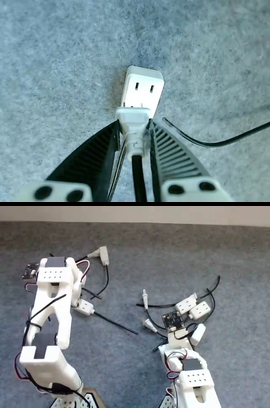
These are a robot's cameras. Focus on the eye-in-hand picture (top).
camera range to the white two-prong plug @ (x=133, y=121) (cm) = 12.5
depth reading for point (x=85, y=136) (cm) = 19.1
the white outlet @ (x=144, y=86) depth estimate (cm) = 14.9
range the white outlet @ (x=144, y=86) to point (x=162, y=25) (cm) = 5.0
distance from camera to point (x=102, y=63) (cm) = 16.0
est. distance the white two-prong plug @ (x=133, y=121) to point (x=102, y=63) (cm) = 6.3
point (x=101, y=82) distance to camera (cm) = 16.7
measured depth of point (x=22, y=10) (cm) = 13.9
